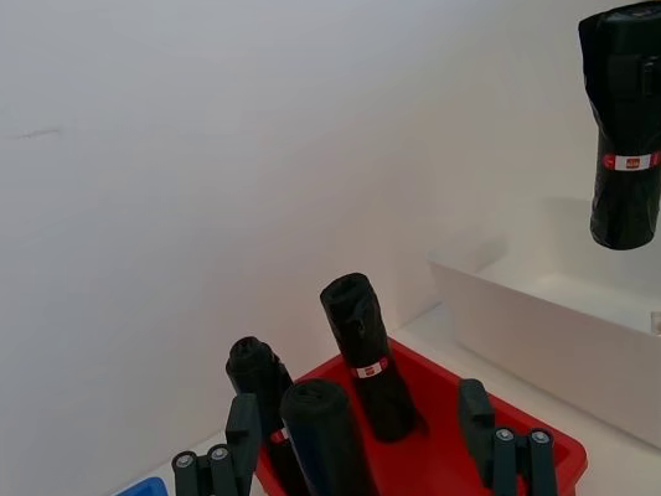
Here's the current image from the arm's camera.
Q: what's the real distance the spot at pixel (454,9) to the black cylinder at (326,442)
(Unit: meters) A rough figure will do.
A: 0.53
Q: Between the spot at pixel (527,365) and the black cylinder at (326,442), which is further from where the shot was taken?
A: spot at pixel (527,365)
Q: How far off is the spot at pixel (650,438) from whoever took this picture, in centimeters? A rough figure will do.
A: 36
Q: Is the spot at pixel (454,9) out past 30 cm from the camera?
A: yep
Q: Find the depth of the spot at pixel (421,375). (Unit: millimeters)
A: 442
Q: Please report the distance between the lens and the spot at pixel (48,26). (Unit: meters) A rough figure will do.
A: 0.41
